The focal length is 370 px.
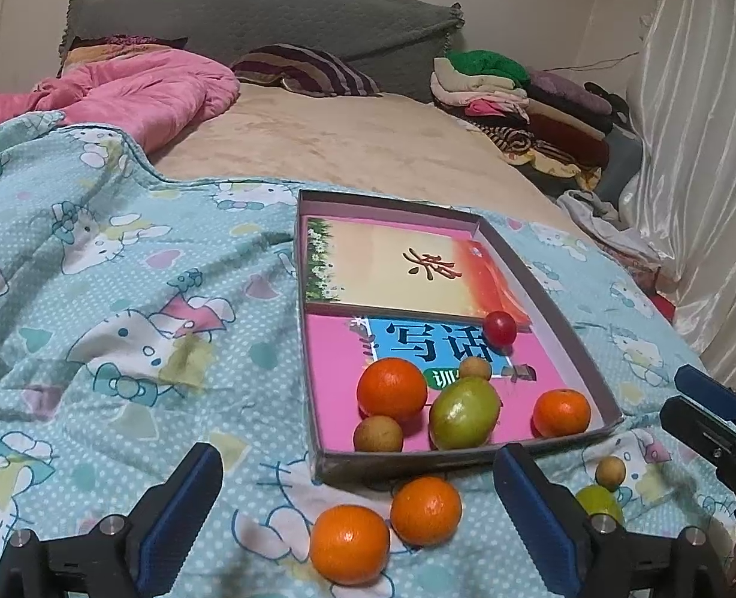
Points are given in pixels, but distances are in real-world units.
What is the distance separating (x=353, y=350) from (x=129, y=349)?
0.152 meters

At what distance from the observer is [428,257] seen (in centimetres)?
36.3

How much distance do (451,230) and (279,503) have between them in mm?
365

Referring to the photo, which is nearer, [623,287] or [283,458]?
[283,458]

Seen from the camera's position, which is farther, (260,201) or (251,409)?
(260,201)

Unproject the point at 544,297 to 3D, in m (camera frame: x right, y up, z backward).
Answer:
(0.173, 0.005, -0.332)

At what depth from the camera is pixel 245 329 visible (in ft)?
0.780

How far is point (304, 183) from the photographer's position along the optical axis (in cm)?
46.5

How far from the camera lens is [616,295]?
44.4 centimetres

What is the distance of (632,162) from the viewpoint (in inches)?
55.61

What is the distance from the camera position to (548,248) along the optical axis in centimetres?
50.8

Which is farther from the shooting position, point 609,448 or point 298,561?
point 609,448

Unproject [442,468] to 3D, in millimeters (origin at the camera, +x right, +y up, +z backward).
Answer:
(42, -93, -186)

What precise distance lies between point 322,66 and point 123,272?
1330 mm

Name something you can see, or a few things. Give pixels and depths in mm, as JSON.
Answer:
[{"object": "green fruit", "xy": [464, 413], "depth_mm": 190}, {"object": "shallow grey box", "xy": [537, 286], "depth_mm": 343}]

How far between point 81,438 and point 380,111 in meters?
1.251

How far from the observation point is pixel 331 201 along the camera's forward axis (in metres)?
0.400

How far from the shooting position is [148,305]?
21.3 cm
